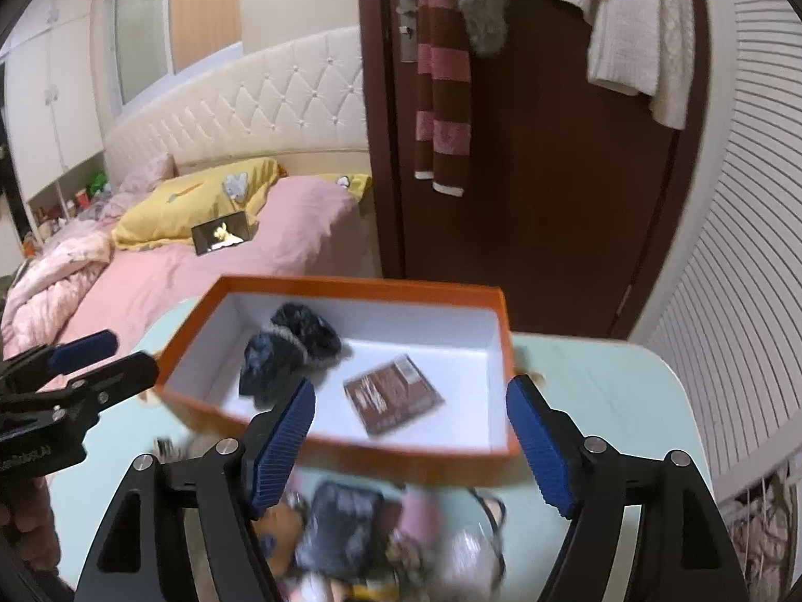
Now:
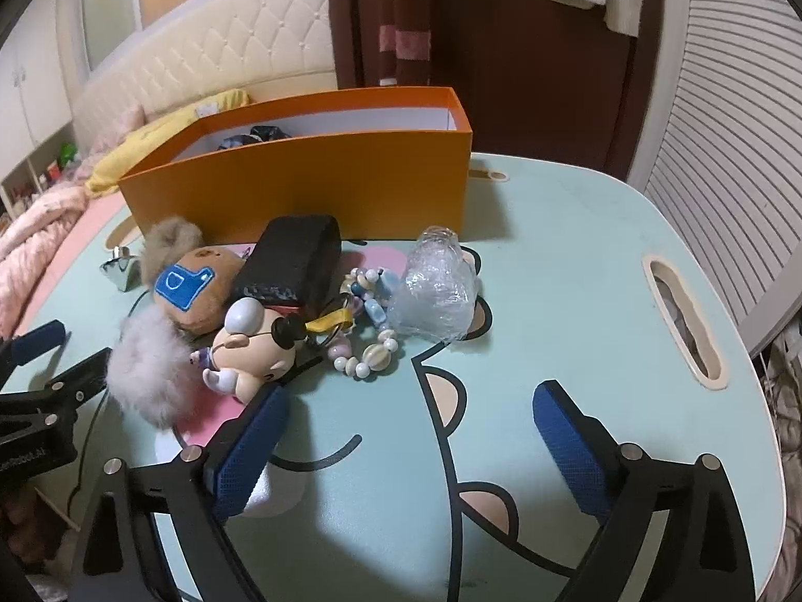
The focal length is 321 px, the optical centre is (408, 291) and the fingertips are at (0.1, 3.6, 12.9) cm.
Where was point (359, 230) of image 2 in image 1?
[398, 471]
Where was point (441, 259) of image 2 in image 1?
[472, 555]
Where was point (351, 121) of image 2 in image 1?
[389, 314]
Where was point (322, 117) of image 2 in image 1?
[358, 306]
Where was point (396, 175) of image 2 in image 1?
[439, 461]
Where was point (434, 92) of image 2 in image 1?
[481, 294]
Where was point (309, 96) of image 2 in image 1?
[345, 283]
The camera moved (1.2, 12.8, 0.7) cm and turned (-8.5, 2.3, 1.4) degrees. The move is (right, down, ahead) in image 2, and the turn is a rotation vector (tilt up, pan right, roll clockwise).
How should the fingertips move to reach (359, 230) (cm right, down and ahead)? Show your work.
Match in image 1: (398, 471)
Lens distortion: too large to triangulate
Depth by eye ≈ 18.3 cm
Right of the camera ≈ -2.9 cm
Down from the camera ≈ -3.6 cm
Offset = (right, down, depth) − fingertips = (-2.9, -3.6, 18.3) − (0.1, 3.6, 12.9) = (-3.0, -7.2, 5.4) cm
Is that point where the fingertips would close? no
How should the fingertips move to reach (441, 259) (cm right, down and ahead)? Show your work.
Match in image 1: (472, 555)
Lens distortion: too large to triangulate
Depth by eye ≈ 13.4 cm
Right of the camera = (x − centre x) × depth ÷ focal length = (441 − 408) × 13.4 ÷ 321 = 1.4 cm
Down from the camera = (y − centre y) × depth ÷ focal length = (259 − 291) × 13.4 ÷ 321 = -1.3 cm
Offset = (right, down, depth) − fingertips = (1.4, -1.3, 13.4) − (0.1, 3.6, 12.9) = (1.3, -4.9, 0.5) cm
Is that point where the fingertips would close? no
